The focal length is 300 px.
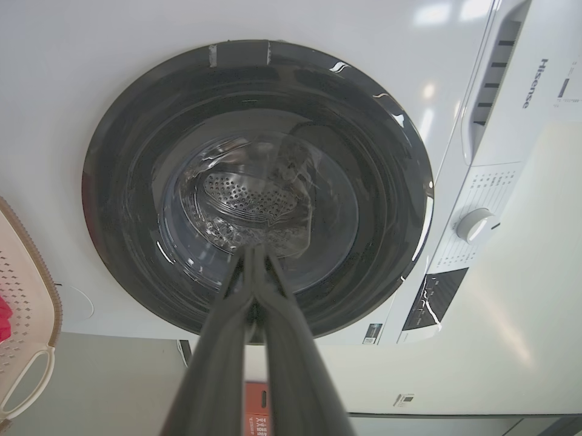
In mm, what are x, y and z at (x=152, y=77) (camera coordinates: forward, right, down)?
(347, -166, -170)

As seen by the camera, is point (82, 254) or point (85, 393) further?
point (85, 393)

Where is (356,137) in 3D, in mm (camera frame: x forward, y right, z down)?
(395, 82, -102)

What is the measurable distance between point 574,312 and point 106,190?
1073mm

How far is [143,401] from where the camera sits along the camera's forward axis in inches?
41.73

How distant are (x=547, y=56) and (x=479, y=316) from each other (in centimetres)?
59.1

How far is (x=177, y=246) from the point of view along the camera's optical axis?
1.638 feet

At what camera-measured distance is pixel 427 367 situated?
3.001ft

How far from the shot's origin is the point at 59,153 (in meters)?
0.406

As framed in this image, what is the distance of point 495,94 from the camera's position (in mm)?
422

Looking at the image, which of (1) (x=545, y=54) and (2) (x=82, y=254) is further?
(2) (x=82, y=254)

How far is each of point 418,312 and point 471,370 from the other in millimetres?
462

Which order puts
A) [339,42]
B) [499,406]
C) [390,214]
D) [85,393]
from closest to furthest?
[339,42]
[390,214]
[85,393]
[499,406]

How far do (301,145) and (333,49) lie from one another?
0.389 ft

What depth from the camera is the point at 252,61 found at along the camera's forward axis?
0.346 meters

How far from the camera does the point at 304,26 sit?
0.354 metres

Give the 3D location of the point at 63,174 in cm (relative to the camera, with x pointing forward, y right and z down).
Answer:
(42.2, -34.8, -6.8)

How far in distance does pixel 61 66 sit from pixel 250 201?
315 mm

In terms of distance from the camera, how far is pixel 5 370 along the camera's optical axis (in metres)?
0.385

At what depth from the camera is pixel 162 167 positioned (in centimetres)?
41.6

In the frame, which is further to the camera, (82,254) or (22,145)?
(82,254)

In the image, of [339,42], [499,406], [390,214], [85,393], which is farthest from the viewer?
[499,406]

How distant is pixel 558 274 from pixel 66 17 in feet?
3.271
